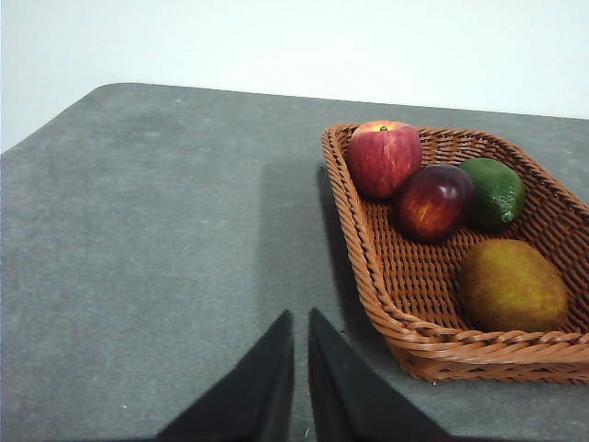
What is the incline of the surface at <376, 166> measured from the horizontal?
84°

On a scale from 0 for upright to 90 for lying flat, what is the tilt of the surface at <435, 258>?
89°

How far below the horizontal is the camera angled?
33°

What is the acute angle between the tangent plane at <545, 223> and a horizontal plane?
68°

